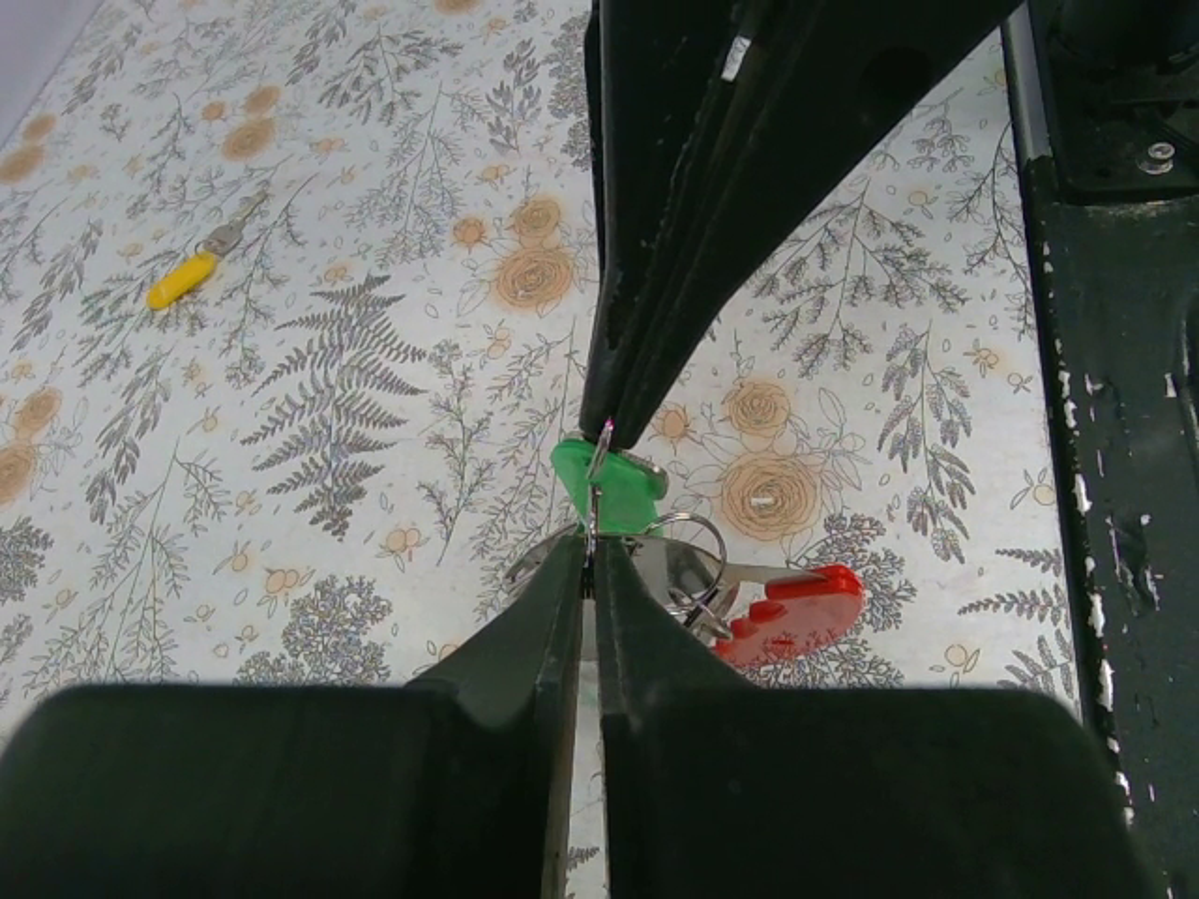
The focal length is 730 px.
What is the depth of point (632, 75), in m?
0.087
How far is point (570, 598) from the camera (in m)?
0.109
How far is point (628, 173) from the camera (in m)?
0.097
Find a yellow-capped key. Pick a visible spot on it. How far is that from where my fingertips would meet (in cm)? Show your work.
Where the fingertips would meet: pixel (585, 550), depth ≈ 14.9 cm
Yellow-capped key: pixel (193, 272), depth ≈ 43.4 cm
Ahead = object depth - fingertip depth = 43.4 - 14.9 = 28.5 cm
Right of the fingertips ≈ -24.3 cm
Down from the fingertips ≈ -13.1 cm
Straight-line distance = √(ahead² + right² + down²) = √(28.5² + (-24.3)² + (-13.1)²) = 39.7 cm
